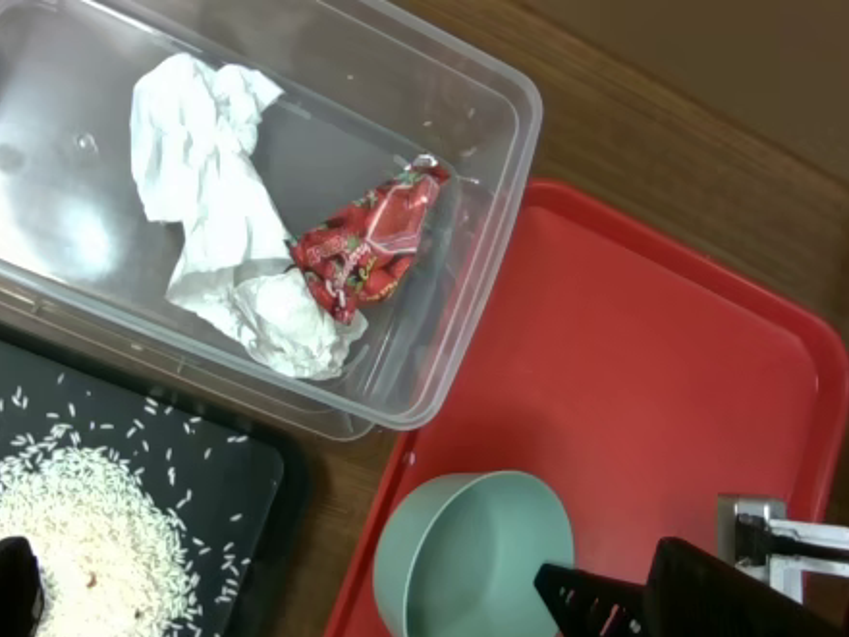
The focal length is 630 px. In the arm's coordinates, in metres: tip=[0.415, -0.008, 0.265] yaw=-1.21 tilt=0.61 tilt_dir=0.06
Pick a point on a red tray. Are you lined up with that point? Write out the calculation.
Red tray: at (653, 385)
Where the gripper would land if lowered straight down: (248, 465)
Gap right in the picture ≈ 0.268 m
Gap up in the picture ≈ 0.054 m
Picture right, in the arm's axes = (cos(yaw), sin(yaw)) = (cos(-1.21), sin(-1.21)) = (0.353, -0.936)
Picture up, in the arm's axes = (-sin(yaw), cos(yaw)) = (0.936, 0.353)
Move = gap right × picture right + gap up × picture up = 0.268 × (0.353, -0.936) + 0.054 × (0.936, 0.353) = (0.145, -0.232) m
Target = tip + move = (0.415, -0.008) + (0.145, -0.232) = (0.560, -0.240) m
Distance to move = √(0.145² + (-0.232)²) = 0.274 m
Lined up (within 0.02 m)? 0.274 ≥ 0.02, so no
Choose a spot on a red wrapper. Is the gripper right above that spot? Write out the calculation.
Red wrapper: at (354, 253)
Where the gripper would land if lowered straight down: (248, 465)
Gap right in the picture ≈ 0.054 m
Gap up in the picture ≈ 0.120 m
Picture right, in the arm's axes = (cos(yaw), sin(yaw)) = (cos(-1.21), sin(-1.21)) = (0.353, -0.936)
Picture up, in the arm's axes = (-sin(yaw), cos(yaw)) = (0.936, 0.353)
Move = gap right × picture right + gap up × picture up = 0.054 × (0.353, -0.936) + 0.120 × (0.936, 0.353) = (0.131, -0.008) m
Target = tip + move = (0.415, -0.008) + (0.131, -0.008) = (0.546, -0.016) m
Distance to move = √(0.131² + (-0.008)²) = 0.131 m
Lined up (within 0.02 m)? 0.131 ≥ 0.02, so no
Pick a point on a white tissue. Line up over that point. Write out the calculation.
White tissue: at (199, 107)
Where the gripper would land if lowered straight down: (248, 465)
Gap right in the picture ≈ -0.035 m
Gap up in the picture ≈ 0.192 m
Picture right, in the arm's axes = (cos(yaw), sin(yaw)) = (cos(-1.21), sin(-1.21)) = (0.353, -0.936)
Picture up, in the arm's axes = (-sin(yaw), cos(yaw)) = (0.936, 0.353)
Move = gap right × picture right + gap up × picture up = -0.035 × (0.353, -0.936) + 0.192 × (0.936, 0.353) = (0.167, 0.101) m
Target = tip + move = (0.415, -0.008) + (0.167, 0.101) = (0.582, 0.093) m
Distance to move = √(0.167² + 0.101²) = 0.195 m
Lined up already (within 0.02 m)? 0.195 ≥ 0.02, so no
